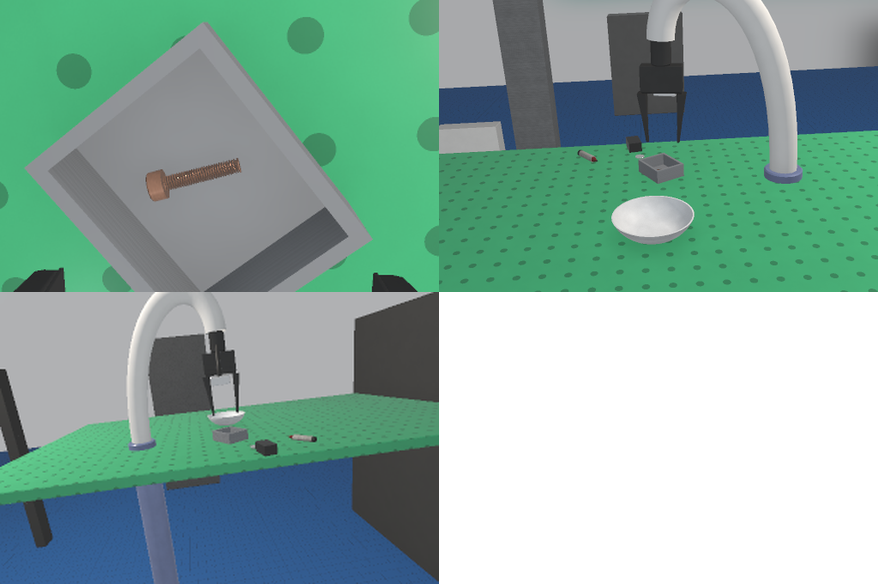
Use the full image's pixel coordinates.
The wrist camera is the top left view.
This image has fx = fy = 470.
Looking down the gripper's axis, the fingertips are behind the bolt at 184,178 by 7 centimeters.
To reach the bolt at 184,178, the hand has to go left.
